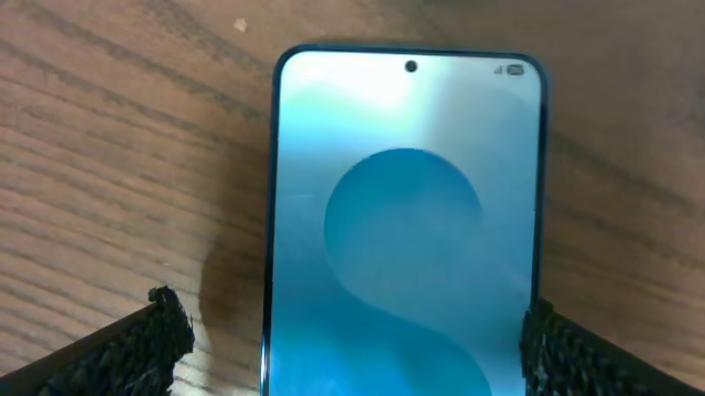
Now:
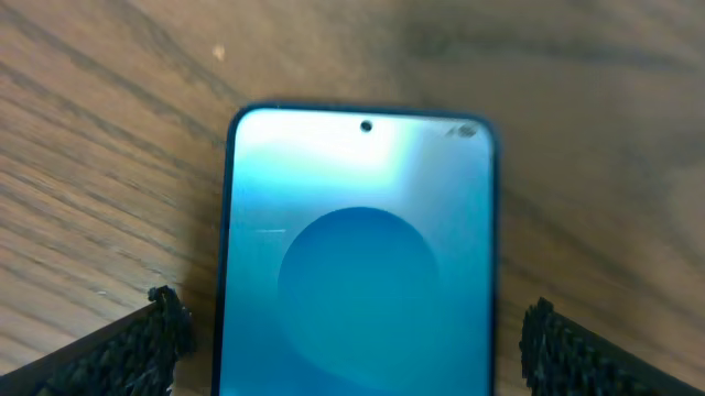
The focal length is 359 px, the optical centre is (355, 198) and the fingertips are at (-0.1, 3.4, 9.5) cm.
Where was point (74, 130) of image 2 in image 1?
[119, 118]
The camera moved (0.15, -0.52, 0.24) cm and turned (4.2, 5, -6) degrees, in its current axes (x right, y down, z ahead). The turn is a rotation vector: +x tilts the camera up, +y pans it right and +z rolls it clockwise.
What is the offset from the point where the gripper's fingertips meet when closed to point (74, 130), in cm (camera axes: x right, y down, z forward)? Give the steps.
Match in image 1: (119, 118)
Lens distortion: small
Corrected for the turn = (119, 118) rotated by (-4.2, -5, 6) degrees = (85, 114)
Disparity in y = 114 - 130 = -16 px
Pixels from centre = 114 - 198 = -84 px
Depth = (focal length * move down - pixels from centre * move ahead) / disparity = (359 * (-0.52) - (-84) * 0.24) / (-16) = (-186.68 - (-20.16)) / (-16) = -166.52 / (-16) = 10.4 cm
Right of the camera ~ -8.3 cm
Down from the camera ~ -2.0 cm
Offset = (right, down, depth) - fingertips = (-8.3, -2.0, 10.4) - (-0.1, 3.4, 9.5) = (-8.2, -5.4, 0.9) cm
If I closed now, would that point be between the fingertips? no
